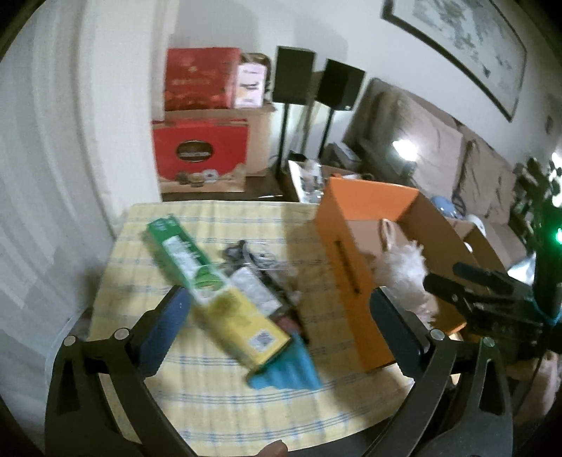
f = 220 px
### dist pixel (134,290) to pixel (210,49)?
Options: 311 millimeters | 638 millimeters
638 millimeters

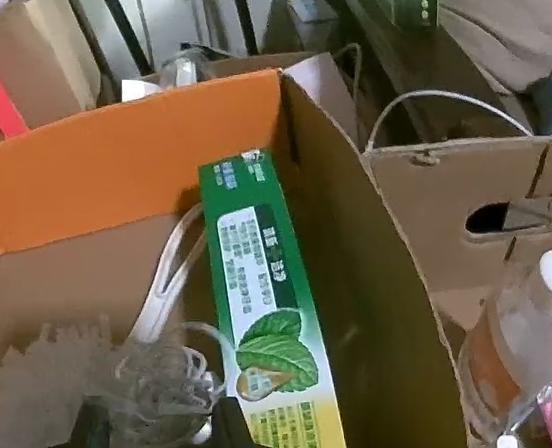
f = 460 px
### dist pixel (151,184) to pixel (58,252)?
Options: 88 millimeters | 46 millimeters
88 millimeters

